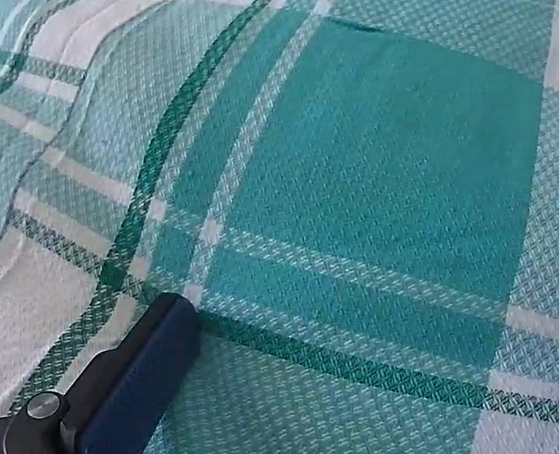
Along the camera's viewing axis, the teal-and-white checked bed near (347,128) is 118 mm out.
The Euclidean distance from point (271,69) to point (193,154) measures 34 mm.
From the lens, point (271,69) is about 131 mm away.
